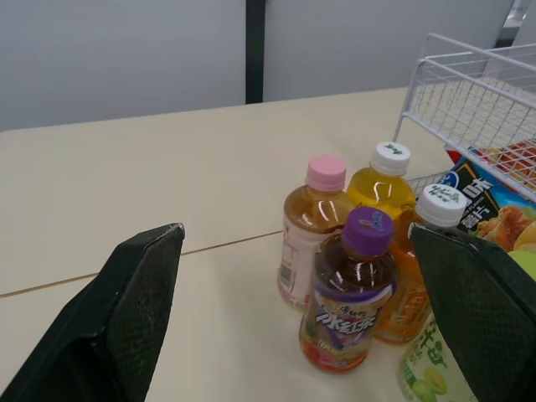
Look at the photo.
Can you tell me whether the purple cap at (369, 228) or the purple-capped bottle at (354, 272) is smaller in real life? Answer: purple cap
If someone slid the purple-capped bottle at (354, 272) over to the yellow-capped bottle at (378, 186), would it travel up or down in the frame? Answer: up
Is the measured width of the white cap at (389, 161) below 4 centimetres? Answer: yes
